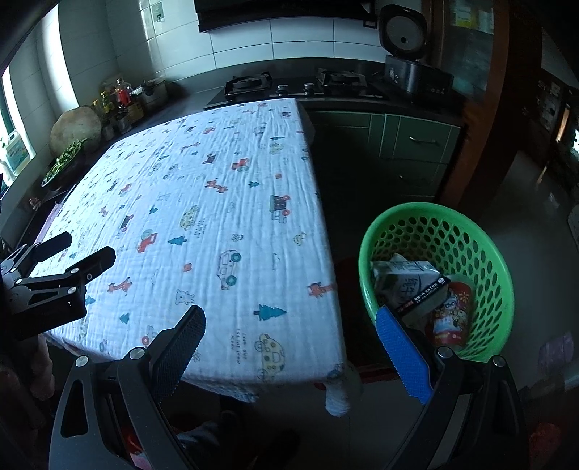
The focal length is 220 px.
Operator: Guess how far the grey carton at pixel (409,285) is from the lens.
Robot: About 28.6 centimetres.
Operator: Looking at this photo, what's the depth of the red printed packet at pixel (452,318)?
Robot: Around 26.1 centimetres.
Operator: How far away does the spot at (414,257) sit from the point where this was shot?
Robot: The spot at (414,257) sits about 39.4 centimetres away.
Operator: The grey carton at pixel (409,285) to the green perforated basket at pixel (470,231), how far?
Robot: Around 15.8 centimetres, point to point.
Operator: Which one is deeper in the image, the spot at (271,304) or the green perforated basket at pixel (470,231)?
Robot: The more distant is the green perforated basket at pixel (470,231).
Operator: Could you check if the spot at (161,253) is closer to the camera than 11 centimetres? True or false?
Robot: False.
